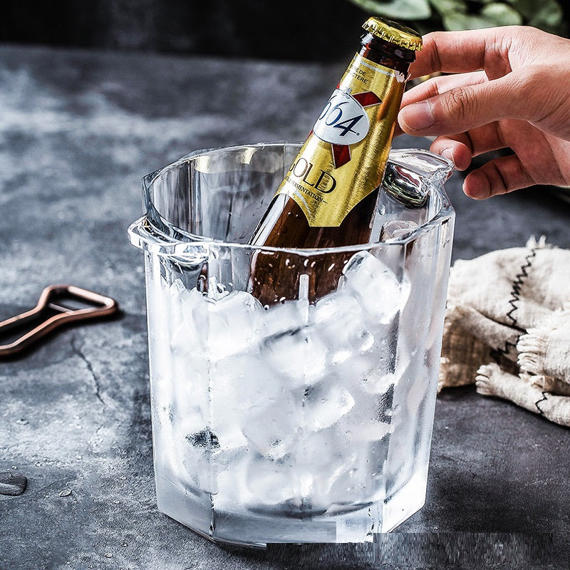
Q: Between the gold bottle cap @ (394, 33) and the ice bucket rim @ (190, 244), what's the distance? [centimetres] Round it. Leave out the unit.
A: 15
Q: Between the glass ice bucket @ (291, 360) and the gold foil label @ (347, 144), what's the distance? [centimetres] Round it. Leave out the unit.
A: 12
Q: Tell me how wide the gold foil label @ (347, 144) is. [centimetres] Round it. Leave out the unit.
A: 4
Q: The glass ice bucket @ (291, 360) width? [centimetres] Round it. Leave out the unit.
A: 14
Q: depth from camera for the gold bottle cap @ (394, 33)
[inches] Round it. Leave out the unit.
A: 24
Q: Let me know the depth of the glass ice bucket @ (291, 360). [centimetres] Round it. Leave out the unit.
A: 56
